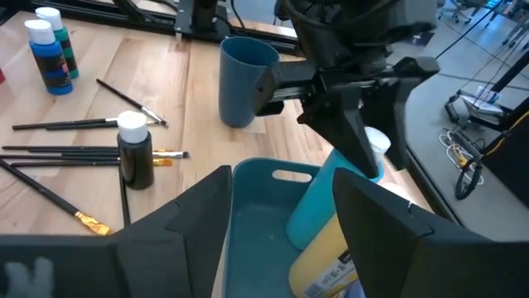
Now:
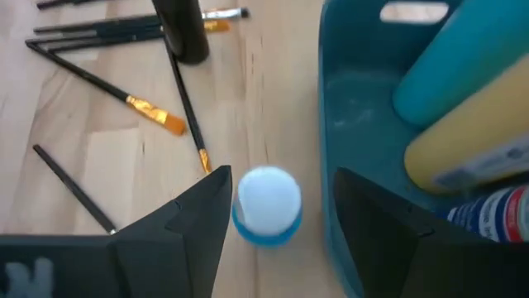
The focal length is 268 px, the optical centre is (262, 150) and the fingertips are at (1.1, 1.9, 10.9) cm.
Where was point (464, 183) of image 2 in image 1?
[318, 294]
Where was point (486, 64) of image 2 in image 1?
[325, 215]
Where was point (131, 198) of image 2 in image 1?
out of view
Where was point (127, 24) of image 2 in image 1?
[90, 152]
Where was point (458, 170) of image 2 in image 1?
[314, 285]
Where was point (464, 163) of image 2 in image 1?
[316, 279]
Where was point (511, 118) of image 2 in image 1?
[327, 252]
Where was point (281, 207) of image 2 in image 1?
out of view
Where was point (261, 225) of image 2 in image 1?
out of view
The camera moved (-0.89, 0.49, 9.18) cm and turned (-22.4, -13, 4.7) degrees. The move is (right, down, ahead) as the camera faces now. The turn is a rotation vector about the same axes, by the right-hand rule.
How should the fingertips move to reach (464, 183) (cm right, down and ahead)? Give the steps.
In image 1: (318, 294)
Lens distortion: small
With the camera's turn undone = (318, 294) rotated by (22.4, 13, -4.7) degrees = (383, 176)
Shift in x = 383 - 464 = -81 px
Pixels from centre = 383 - 262 = 121 px
Depth = (focal length · move right - pixels from centre · move ahead) / shift = (268 · (-0.89) - 121 · 9.18) / (-81) = (-238.52 - 1110.78) / (-81) = -1349.3 / (-81) = 16.7 cm
Right of the camera = (x - centre x) · depth / focal length = (464 - 262) · 16.7 / 268 = 12.6 cm
Down from the camera = (y - centre y) · depth / focal length = (183 - 150) · 16.7 / 268 = 2.1 cm
From the fingertips = (right, down, depth) - fingertips = (12.6, 2.1, 16.7) - (1.1, 1.9, 10.9) = (11.5, 0.2, 5.8) cm
Between the fingers? no
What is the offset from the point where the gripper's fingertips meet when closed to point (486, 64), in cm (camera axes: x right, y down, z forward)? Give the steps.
In image 1: (325, 215)
Lens distortion: small
With the camera's turn undone = (325, 215) rotated by (22.4, 13, -4.7) degrees = (394, 101)
Shift in x = 394 - 486 = -92 px
Pixels from centre = 394 - 262 = 132 px
Depth = (focal length · move right - pixels from centre · move ahead) / shift = (268 · (-0.89) - 132 · 9.18) / (-92) = (-238.52 - 1211.76) / (-92) = -1450.28 / (-92) = 15.8 cm
Right of the camera ≈ 13.4 cm
Down from the camera ≈ -5.1 cm
From the fingertips = (right, down, depth) - fingertips = (13.4, -5.1, 15.8) - (1.1, 1.9, 10.9) = (12.3, -7.0, 4.9) cm
Between the fingers? no
